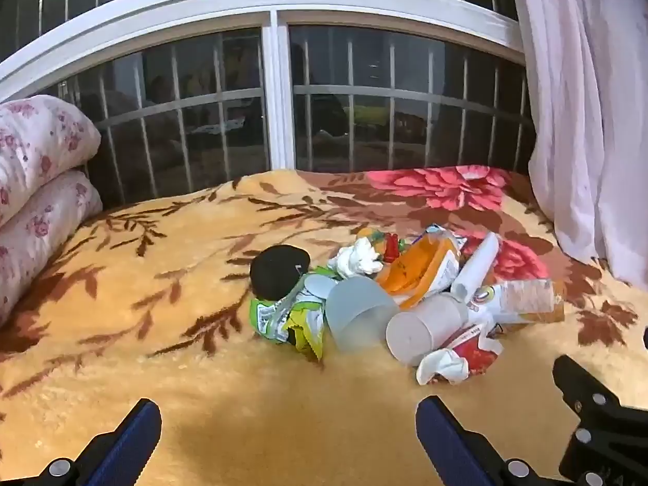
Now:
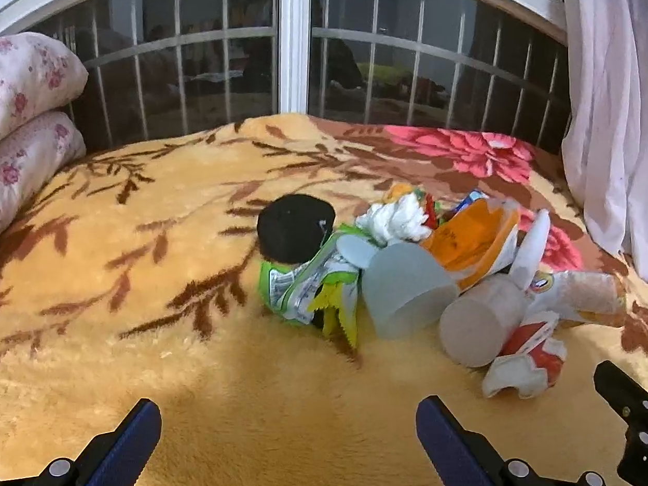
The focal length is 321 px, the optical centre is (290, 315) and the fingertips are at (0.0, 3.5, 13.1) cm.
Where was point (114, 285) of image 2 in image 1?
[140, 321]
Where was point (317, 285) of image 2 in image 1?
[288, 312]
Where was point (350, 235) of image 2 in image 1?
[317, 274]
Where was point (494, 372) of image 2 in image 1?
[424, 365]
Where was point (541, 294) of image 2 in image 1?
[484, 305]
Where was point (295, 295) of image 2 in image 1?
[275, 321]
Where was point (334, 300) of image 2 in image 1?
[298, 321]
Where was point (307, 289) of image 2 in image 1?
[283, 316]
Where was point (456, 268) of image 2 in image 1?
[402, 292]
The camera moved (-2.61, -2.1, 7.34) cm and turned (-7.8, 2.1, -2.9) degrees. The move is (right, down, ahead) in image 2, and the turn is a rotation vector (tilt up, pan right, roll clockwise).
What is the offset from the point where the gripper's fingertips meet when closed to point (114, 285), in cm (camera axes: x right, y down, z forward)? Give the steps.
In image 1: (140, 321)
Lens distortion: too large to triangulate
Depth: about 25.2 cm
Right of the camera: about -15.5 cm
Down from the camera: about -2.7 cm
From the fingertips = (right, down, depth) - fingertips = (-15.5, -2.7, 25.2) - (0.0, 3.5, 13.1) = (-15.5, -6.2, 12.1) cm
Between the fingers? no
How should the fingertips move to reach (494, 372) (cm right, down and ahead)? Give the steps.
In image 1: (424, 365)
Lens distortion: too large to triangulate
Depth: about 15.2 cm
Right of the camera: about 11.5 cm
Down from the camera: about 3.2 cm
From the fingertips = (right, down, depth) - fingertips = (11.5, 3.2, 15.2) - (0.0, 3.5, 13.1) = (11.5, -0.3, 2.1) cm
Between the fingers? no
